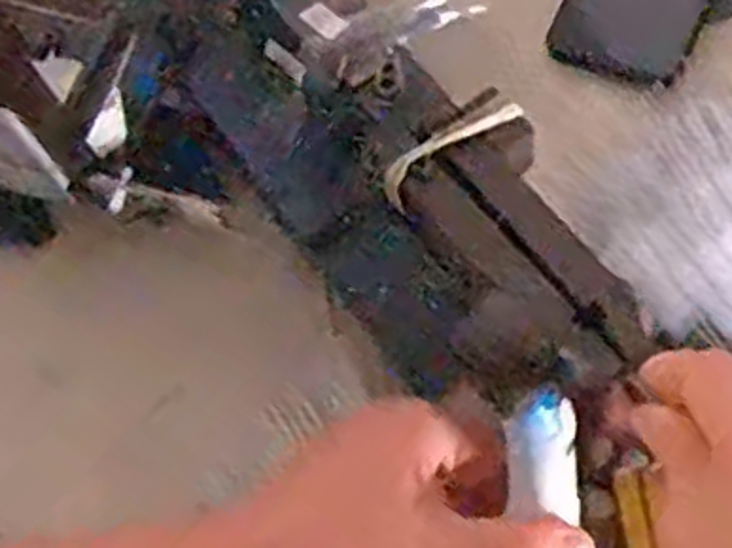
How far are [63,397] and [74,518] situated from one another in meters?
0.06

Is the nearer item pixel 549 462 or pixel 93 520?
pixel 549 462

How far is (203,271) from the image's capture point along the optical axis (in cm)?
57.6

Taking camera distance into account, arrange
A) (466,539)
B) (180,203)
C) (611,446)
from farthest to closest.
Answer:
(180,203) → (611,446) → (466,539)

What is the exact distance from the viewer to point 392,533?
356 millimetres

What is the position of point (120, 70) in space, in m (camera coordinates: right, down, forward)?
(-0.113, -0.094, 0.498)

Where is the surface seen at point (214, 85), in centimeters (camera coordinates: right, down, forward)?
(-7.6, -9.5, 53.8)

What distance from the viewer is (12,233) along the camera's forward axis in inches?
22.59

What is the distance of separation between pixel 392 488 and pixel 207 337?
230 mm

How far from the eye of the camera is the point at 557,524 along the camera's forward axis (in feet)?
1.20

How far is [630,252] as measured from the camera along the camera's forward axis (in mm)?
451

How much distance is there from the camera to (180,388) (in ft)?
1.85

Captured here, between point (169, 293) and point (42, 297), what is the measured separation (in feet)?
0.21

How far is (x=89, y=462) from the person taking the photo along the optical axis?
1.840 feet

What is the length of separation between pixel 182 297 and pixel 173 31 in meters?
0.14

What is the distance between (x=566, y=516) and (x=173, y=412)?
9.97 inches

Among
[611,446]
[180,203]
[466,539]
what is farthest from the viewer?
[180,203]

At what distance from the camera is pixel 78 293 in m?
0.58

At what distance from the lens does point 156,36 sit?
0.50 metres

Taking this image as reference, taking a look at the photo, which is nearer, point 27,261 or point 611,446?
point 611,446

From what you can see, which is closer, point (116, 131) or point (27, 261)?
point (116, 131)

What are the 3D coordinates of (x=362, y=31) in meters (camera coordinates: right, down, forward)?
(-0.001, -0.095, 0.413)

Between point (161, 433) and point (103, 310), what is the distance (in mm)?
73
